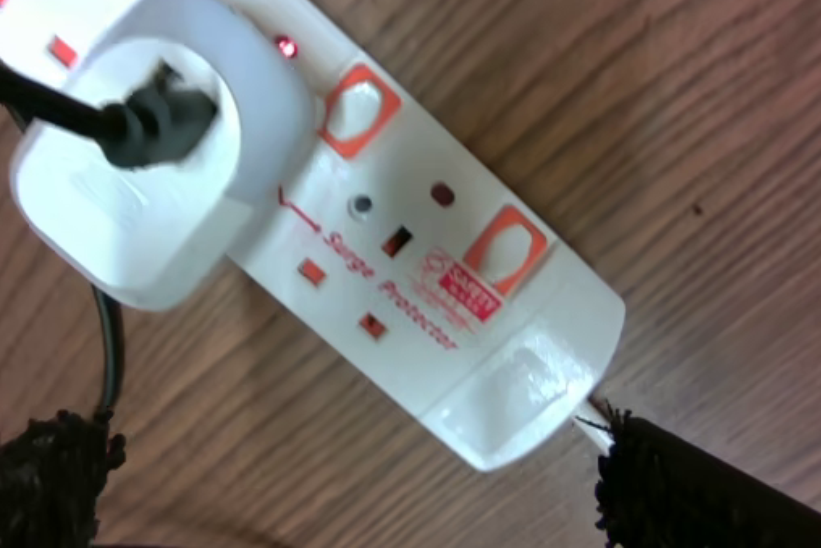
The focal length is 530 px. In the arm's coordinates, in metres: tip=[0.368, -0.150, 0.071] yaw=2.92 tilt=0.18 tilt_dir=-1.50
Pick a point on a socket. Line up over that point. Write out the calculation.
Socket: at (412, 274)
Spot straight below the gripper: (371, 333)
Gap right in the image ≈ 0.011 m
Gap up in the image ≈ 0.018 m
Image right, in the arm's axes = (cos(yaw), sin(yaw)) = (cos(2.92), sin(2.92)) = (-0.976, 0.220)
Image up, in the arm's axes = (-sin(yaw), cos(yaw)) = (-0.220, -0.976)
Move = gap right × image right + gap up × image up = 0.011 × (-0.976, 0.220) + 0.018 × (-0.220, -0.976) = (-0.015, -0.015) m
Goal = tip + move = (0.368, -0.150) + (-0.015, -0.015) = (0.353, -0.165) m
Distance to move = √((-0.015)² + (-0.015)²) = 0.021 m
Lined up before the move (within 0.02 m)? 0.021 ≥ 0.02, so no
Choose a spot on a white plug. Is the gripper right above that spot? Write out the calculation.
White plug: at (136, 222)
Spot straight below the gripper: (371, 333)
Gap right in the image ≈ -0.048 m
Gap up in the image ≈ 0.036 m
Image right, in the arm's axes = (cos(yaw), sin(yaw)) = (cos(2.92), sin(2.92)) = (-0.976, 0.220)
Image up, in the arm's axes = (-sin(yaw), cos(yaw)) = (-0.220, -0.976)
Move = gap right × image right + gap up × image up = -0.048 × (-0.976, 0.220) + 0.036 × (-0.220, -0.976) = (0.039, -0.046) m
Goal = tip + move = (0.368, -0.150) + (0.039, -0.046) = (0.407, -0.196) m
Distance to move = √(0.039² + (-0.046)²) = 0.060 m
Lined up (within 0.02 m)? 0.060 ≥ 0.02, so no
